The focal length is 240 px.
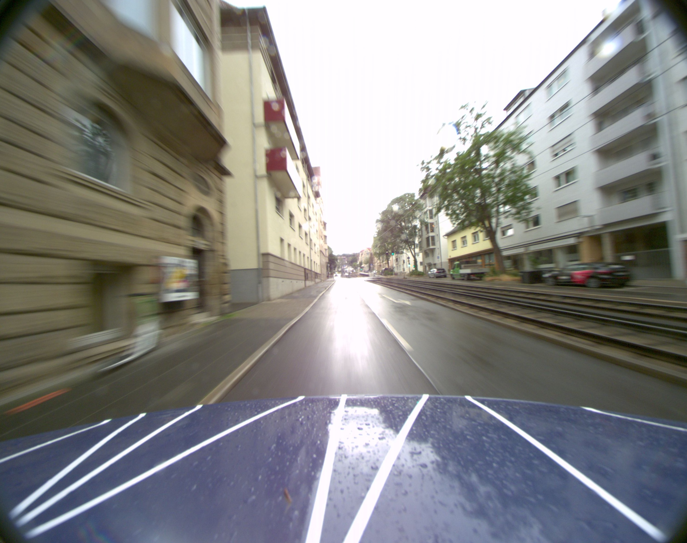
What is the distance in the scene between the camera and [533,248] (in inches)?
930

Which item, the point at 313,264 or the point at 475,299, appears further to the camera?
the point at 313,264

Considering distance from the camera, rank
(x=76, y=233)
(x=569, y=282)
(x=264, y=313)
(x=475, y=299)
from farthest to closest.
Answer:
(x=569, y=282), (x=475, y=299), (x=264, y=313), (x=76, y=233)

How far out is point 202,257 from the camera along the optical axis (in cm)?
798

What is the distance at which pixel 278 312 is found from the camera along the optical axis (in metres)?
10.0

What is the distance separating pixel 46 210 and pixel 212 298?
4733 mm

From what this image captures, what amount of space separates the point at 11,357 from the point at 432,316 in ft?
30.9

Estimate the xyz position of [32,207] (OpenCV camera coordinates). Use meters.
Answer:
(-4.39, -0.94, 3.40)

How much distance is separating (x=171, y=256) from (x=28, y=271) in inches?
110

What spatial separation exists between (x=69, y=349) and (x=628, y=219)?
1007 inches

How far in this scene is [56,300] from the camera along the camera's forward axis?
3.57 m

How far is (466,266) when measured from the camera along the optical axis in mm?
28184

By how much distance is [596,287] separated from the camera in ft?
44.1

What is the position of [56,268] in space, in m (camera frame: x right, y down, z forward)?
(-4.32, -0.08, 3.61)

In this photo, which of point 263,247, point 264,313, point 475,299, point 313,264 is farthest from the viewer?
point 313,264

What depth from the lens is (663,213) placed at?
14033 mm

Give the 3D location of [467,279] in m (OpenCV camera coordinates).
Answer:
(13.91, 0.59, 27.47)

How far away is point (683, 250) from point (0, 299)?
25.1 m

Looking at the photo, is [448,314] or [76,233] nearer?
[76,233]

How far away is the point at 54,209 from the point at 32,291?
4.21 ft

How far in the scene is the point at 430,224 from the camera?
48914mm

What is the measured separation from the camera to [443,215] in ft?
152
